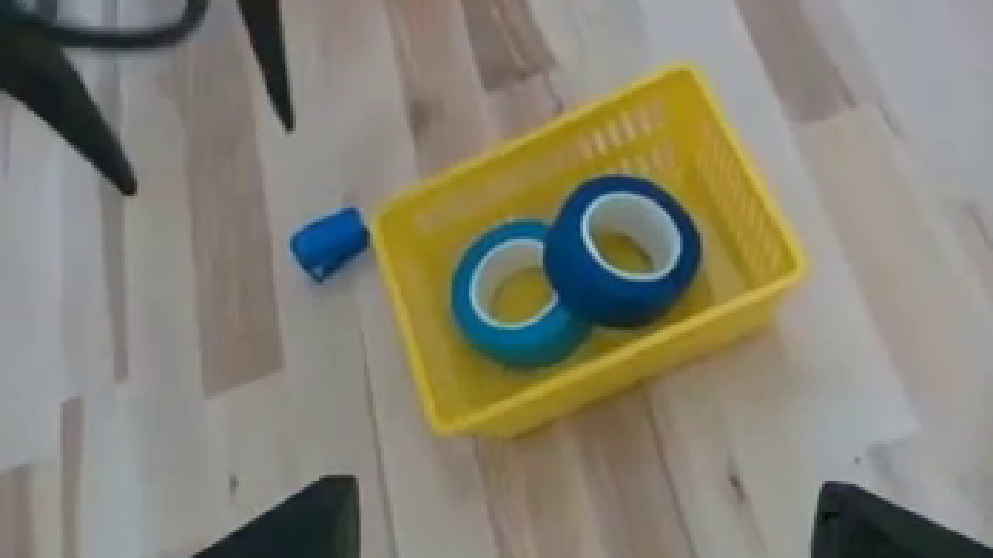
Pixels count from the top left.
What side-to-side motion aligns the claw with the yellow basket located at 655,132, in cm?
right 5.6 centimetres

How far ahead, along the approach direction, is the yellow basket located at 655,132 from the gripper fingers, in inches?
12.3 inches

